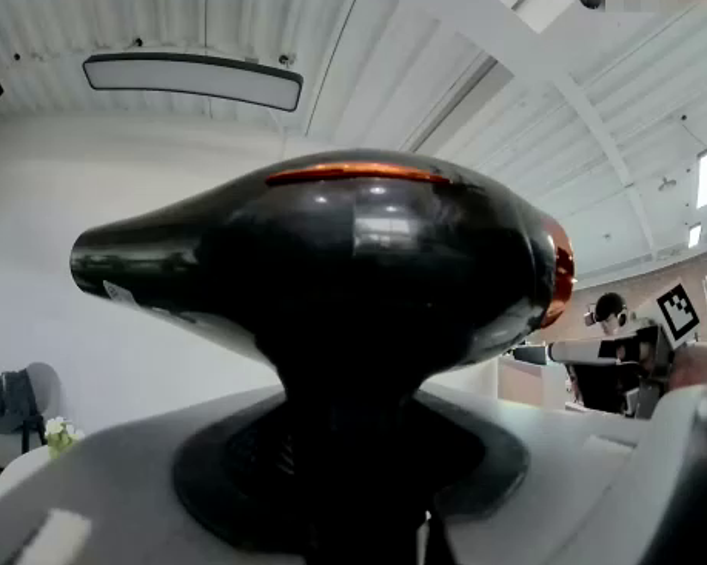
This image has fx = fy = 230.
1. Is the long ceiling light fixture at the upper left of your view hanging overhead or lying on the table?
Hanging overhead
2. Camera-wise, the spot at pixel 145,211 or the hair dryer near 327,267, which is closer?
The closer one is the hair dryer near 327,267.
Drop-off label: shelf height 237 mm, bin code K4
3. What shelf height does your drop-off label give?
The label gives a shelf height of 237 mm.
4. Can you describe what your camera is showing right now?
A black hair dryer with orange trim fills the middle of the view above a pale tabletop, with a white wall on the left and a person wearing a headset in the background on the right.
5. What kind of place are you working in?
An indoor room with a high white ceiling
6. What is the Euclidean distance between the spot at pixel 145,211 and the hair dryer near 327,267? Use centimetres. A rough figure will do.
About 155 cm.
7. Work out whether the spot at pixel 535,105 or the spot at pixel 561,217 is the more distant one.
I'd go with the spot at pixel 561,217.
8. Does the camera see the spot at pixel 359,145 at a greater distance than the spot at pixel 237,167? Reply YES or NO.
YES
